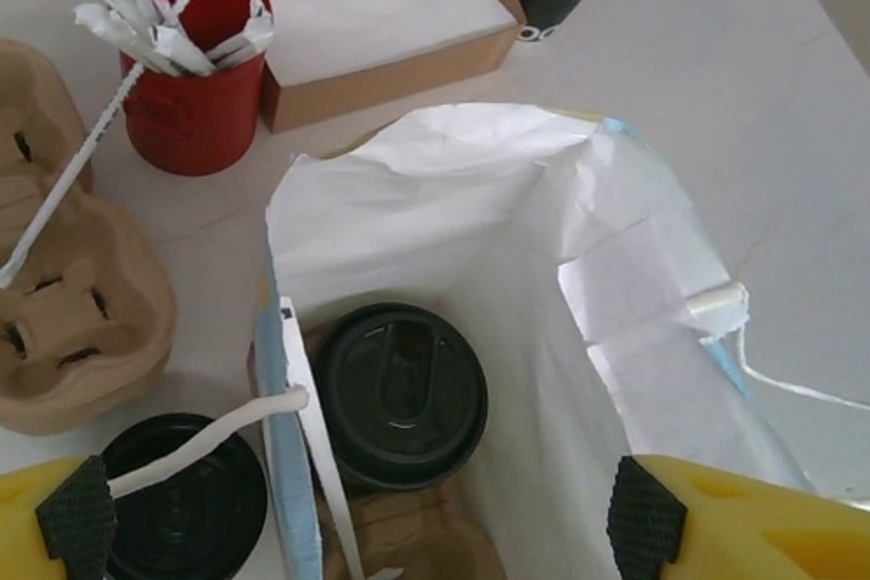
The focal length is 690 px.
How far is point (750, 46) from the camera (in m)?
0.645
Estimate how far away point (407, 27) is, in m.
0.507
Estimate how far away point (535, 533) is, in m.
0.333
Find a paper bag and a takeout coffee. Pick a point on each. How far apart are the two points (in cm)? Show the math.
Paper bag: at (521, 254), depth ≈ 29.1 cm
Takeout coffee: at (399, 393), depth ≈ 31.5 cm
Offset in the image plane ≈ 8.2 cm
Depth offset = 31.5 − 29.1 = 2.4 cm
Straight-line distance = √(offset in the image plane² + depth offset²) = √(8.2² + 2.4²) = 8.5 cm
